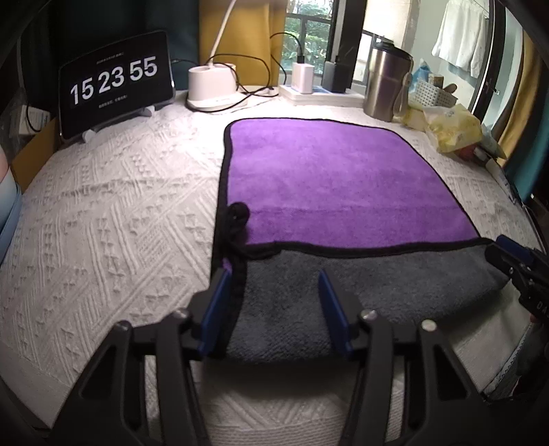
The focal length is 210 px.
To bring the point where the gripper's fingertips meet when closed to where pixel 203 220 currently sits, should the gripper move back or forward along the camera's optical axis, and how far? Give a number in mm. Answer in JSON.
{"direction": "forward", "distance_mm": 32}

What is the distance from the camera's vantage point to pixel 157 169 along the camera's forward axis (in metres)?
0.201

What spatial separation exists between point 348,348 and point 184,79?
513mm

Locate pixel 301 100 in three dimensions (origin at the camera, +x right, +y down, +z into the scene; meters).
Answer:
(0.055, -0.229, 0.346)

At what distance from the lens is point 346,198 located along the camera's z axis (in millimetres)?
185

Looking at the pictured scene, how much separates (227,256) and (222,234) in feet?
0.058

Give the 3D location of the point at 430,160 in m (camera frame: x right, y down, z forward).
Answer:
(0.269, -0.104, 0.272)

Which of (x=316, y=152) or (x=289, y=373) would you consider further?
(x=316, y=152)

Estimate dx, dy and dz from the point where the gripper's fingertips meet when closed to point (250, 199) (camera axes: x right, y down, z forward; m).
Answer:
(-0.018, -0.053, 0.045)

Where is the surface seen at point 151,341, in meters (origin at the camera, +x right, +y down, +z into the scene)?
(-0.046, 0.046, 0.061)

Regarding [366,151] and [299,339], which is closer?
[299,339]

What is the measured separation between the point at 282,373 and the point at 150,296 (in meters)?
0.096

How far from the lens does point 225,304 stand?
0.342ft

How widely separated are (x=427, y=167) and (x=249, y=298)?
30.6 cm

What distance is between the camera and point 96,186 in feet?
0.583

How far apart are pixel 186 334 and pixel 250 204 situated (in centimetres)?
12.0

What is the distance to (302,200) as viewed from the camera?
0.586 feet

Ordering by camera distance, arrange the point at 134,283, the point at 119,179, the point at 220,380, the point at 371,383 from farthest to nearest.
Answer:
the point at 119,179 > the point at 134,283 > the point at 220,380 > the point at 371,383

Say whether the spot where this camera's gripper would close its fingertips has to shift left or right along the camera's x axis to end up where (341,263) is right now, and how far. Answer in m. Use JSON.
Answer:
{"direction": "right", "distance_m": 0.047}

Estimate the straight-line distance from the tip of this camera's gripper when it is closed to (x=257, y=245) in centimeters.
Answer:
2.5

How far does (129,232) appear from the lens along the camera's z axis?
148mm

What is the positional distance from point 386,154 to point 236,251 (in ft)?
0.789

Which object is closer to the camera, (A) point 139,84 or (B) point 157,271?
(B) point 157,271

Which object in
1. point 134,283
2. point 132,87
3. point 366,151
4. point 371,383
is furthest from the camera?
point 132,87

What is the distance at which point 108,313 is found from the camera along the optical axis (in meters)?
0.103

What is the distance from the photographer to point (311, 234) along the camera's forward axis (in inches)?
6.12

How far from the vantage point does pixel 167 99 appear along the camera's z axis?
0.315 meters
